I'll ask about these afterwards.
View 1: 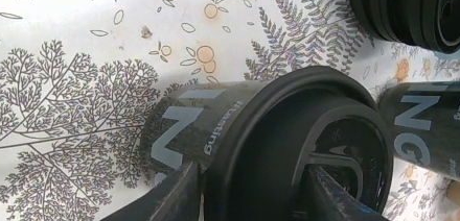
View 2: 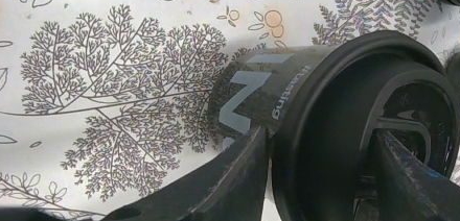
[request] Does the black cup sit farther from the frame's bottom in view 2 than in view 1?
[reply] Yes
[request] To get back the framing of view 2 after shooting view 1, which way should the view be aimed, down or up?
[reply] Down
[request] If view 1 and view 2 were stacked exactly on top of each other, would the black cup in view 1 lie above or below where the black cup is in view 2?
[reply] Below
